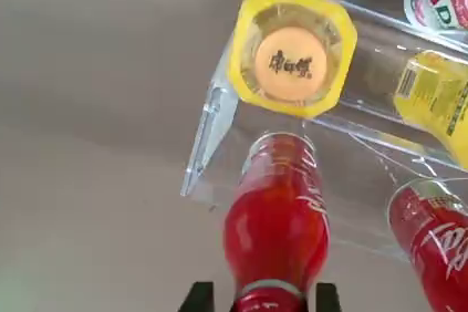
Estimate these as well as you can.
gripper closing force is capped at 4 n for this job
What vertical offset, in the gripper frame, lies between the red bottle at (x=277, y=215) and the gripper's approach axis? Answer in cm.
up: 2.7

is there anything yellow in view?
yes, there are yellow items in view.

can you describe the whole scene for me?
a wrist camera looks down at a clear plastic rack holding some drinks, with a plain greyish surface around it. there are red bottles with white lettering, a yellow container with a peach-coloured round top, and another yellow item on the right. two dark gripper tips show at the bottom edge, on either side of a red bottle.

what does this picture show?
a gripper reaching toward a red bottle near a clear rack with other colourful drinks in it.

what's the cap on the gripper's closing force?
4 n

